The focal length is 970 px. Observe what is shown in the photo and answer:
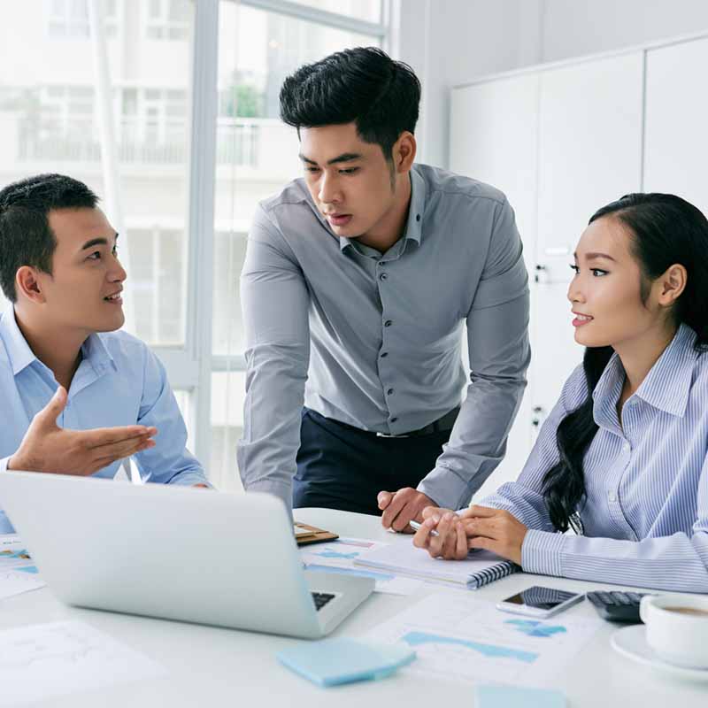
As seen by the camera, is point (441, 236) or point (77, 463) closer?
point (77, 463)

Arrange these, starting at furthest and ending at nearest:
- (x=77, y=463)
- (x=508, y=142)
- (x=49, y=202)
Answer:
1. (x=508, y=142)
2. (x=49, y=202)
3. (x=77, y=463)

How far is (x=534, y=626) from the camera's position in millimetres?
1155

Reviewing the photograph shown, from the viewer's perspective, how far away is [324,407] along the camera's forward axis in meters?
2.42

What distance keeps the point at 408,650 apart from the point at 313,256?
127 centimetres

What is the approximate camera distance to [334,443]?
238 centimetres

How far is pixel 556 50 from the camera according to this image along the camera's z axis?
444cm

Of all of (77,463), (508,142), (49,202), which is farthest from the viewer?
(508,142)

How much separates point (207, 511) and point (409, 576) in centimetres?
45

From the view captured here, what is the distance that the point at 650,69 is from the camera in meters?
3.48

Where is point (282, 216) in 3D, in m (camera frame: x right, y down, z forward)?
(-0.16, -0.31, 2.17)

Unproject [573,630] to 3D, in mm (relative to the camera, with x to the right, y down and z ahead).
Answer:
(259, 326, 1142)

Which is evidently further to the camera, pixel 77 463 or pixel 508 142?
pixel 508 142

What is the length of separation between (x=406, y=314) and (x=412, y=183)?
296 mm

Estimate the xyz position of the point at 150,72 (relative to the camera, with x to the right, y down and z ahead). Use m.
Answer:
(-0.78, -1.08, 3.72)

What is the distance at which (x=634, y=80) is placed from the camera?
3.52 m

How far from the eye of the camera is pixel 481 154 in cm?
413

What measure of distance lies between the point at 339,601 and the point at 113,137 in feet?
9.23

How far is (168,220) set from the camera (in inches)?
149

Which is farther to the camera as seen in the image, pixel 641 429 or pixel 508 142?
pixel 508 142

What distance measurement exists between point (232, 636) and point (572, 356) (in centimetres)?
279

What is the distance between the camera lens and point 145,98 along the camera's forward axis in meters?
3.71

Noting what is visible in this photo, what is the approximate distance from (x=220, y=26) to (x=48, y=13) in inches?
26.2
